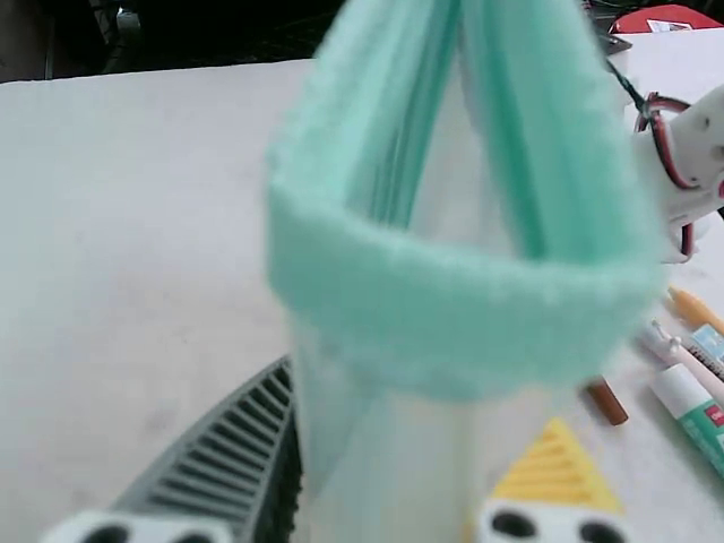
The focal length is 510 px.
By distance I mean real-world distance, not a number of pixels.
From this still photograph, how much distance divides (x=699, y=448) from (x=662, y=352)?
50 millimetres

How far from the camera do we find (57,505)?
0.220 meters

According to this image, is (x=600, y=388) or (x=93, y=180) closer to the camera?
(x=600, y=388)

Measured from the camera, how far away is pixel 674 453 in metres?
0.245

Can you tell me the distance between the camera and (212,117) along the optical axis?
378 mm

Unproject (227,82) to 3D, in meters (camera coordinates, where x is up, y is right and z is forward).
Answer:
(0.149, -0.106, 0.402)

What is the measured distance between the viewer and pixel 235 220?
1.052 ft

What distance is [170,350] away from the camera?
265 millimetres

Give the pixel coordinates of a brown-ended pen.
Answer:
(605, 401)

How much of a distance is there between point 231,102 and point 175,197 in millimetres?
102

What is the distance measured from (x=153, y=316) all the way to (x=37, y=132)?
0.186 meters

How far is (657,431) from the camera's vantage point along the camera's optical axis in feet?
0.825

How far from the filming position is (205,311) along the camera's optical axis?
28.0 centimetres

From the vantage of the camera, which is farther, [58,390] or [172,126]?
[172,126]

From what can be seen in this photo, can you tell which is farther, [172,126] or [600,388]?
[172,126]

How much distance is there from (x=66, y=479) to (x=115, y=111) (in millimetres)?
263

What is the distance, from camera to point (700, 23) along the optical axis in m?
1.099

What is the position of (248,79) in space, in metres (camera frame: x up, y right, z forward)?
(0.152, -0.091, 0.405)
